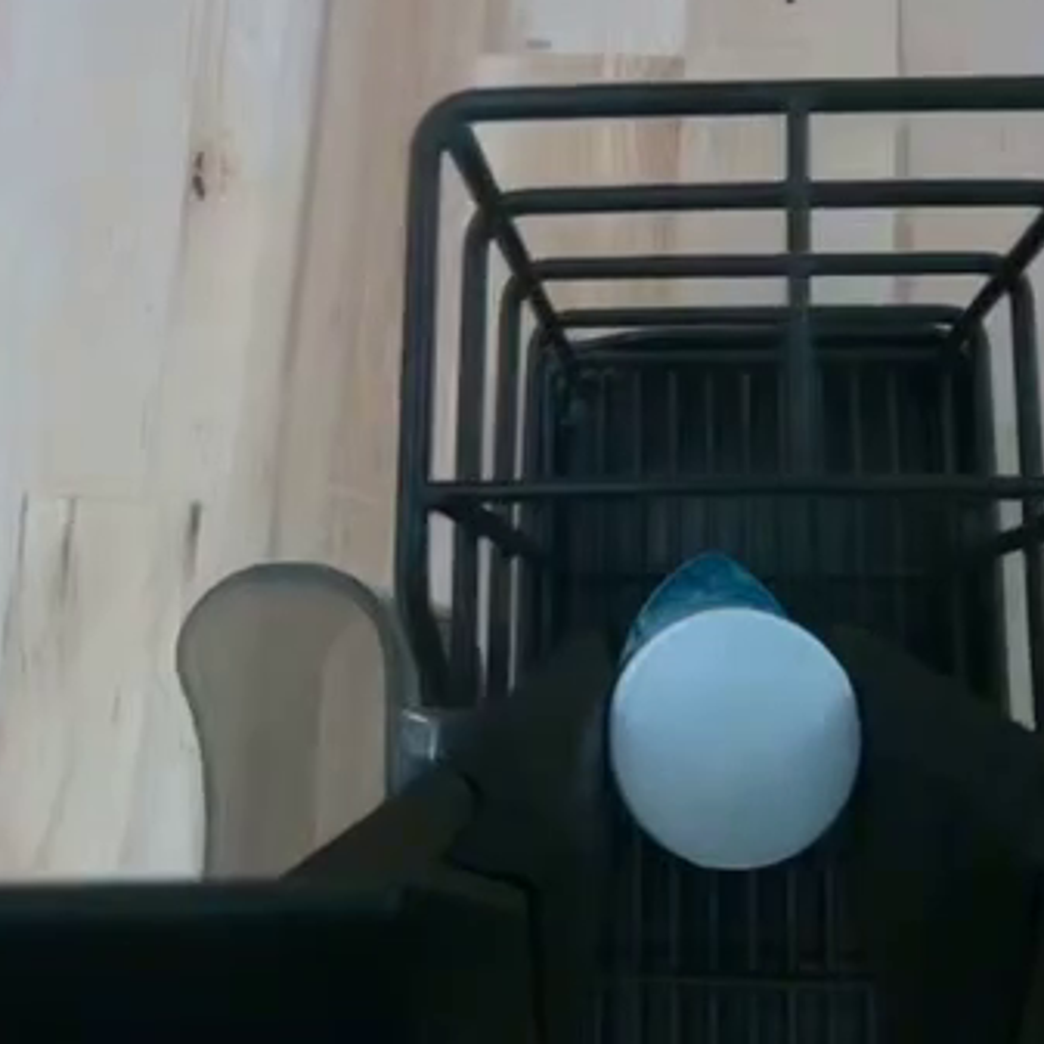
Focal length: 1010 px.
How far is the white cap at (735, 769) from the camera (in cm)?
8.5
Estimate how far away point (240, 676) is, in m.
0.103
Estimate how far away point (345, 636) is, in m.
0.101
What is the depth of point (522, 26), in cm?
21.4
